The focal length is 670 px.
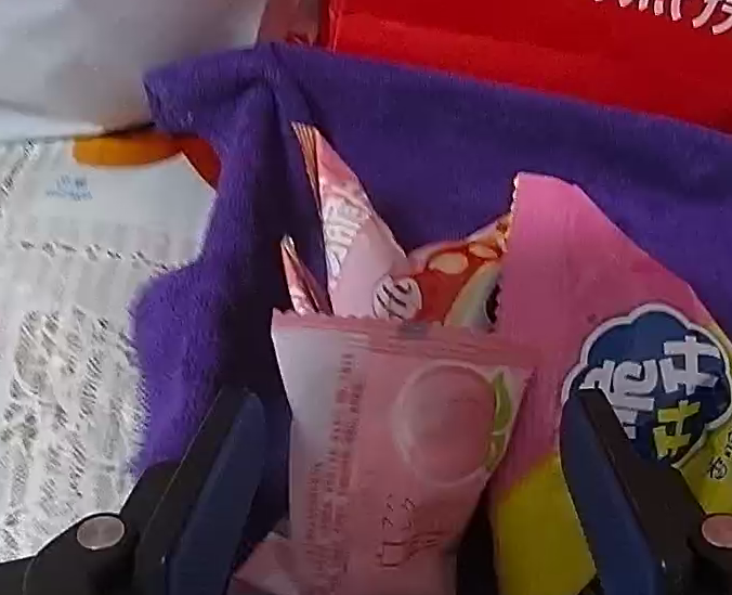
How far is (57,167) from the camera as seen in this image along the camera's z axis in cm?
21.7

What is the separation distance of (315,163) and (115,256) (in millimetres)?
78

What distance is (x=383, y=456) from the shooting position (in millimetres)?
129

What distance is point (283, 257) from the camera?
0.161m

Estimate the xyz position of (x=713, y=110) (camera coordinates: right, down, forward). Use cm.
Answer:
(14.8, -7.8, 24.9)

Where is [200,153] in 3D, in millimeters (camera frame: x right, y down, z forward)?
(-60, -51, 231)

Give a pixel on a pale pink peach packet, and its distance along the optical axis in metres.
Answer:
(392, 456), 0.129 metres

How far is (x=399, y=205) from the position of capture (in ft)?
0.749

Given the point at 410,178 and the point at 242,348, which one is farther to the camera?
the point at 410,178

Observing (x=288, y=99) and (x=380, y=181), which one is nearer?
(x=288, y=99)

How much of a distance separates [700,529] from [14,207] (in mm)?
216

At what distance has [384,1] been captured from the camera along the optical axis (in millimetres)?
215

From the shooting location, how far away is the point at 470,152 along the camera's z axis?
0.237 metres

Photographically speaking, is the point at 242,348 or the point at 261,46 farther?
the point at 261,46

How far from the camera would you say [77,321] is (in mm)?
184

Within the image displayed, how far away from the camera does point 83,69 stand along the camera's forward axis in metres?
0.196

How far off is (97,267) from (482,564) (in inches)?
5.51

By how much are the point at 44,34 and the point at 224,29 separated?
6.6 centimetres
